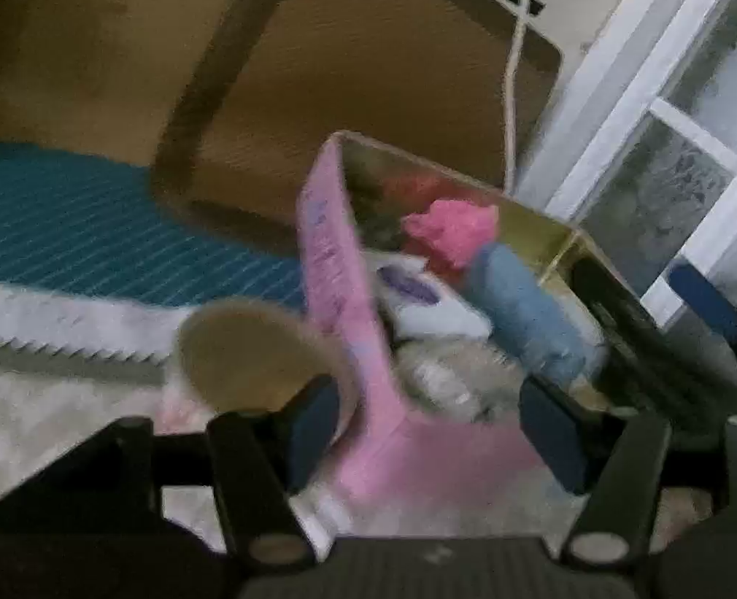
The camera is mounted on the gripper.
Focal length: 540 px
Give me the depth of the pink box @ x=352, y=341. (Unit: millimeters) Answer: 286 mm
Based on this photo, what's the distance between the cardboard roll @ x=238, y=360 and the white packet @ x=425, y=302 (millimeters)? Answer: 175 mm
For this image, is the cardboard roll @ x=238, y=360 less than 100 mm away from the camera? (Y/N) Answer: N
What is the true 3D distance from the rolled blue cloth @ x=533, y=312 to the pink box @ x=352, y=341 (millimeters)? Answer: 180 mm
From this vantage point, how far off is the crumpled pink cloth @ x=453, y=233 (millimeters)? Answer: 458 mm
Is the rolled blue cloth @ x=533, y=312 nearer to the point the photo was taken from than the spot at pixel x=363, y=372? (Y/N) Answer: N
